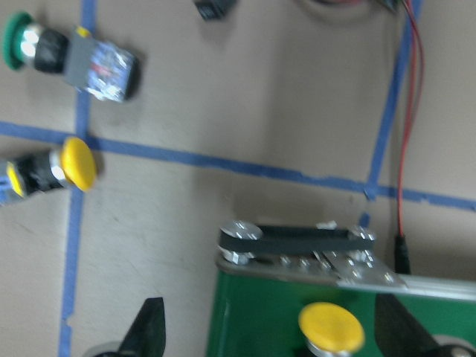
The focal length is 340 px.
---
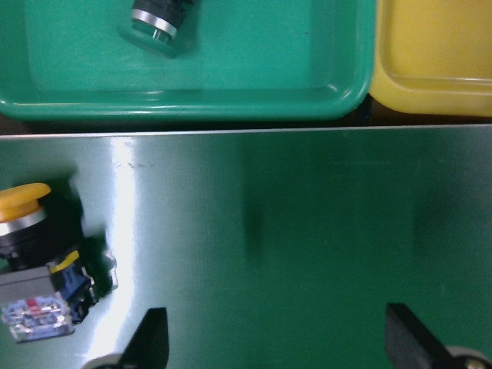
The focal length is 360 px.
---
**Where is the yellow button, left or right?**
left

